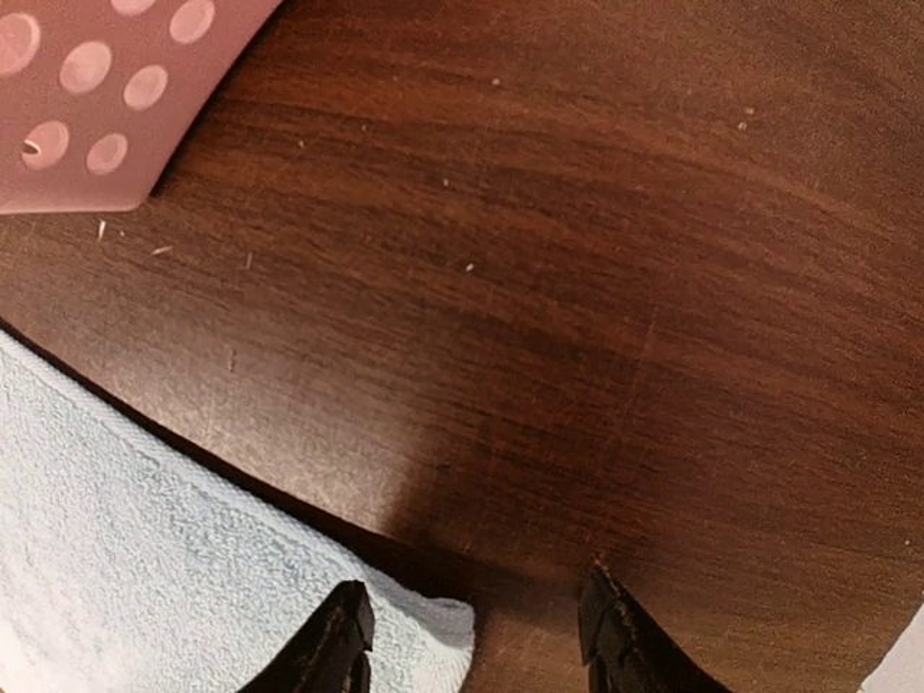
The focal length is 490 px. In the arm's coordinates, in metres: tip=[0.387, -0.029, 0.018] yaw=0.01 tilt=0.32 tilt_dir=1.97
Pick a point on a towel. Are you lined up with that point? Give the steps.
Towel: at (152, 578)
Where the gripper would land: (480, 586)
Error right in the picture ≈ -0.098 m
Error up in the picture ≈ -0.016 m
Picture right, in the arm's axes = (cos(yaw), sin(yaw)) = (cos(0.01), sin(0.01)) = (1.000, 0.010)
Picture up, in the arm's axes = (-sin(yaw), cos(yaw)) = (-0.010, 1.000)
Move = error right · picture right + error up · picture up = -0.098 · (1.000, 0.010) + (-0.016) · (-0.010, 1.000) = (-0.098, -0.017) m
Goal = tip + move = (0.387, -0.029) + (-0.098, -0.017) = (0.289, -0.046) m
Distance to move = √((-0.098)² + (-0.017)²) = 0.099 m
Lined up (within 0.02 m)? 0.099 ≥ 0.02, so no
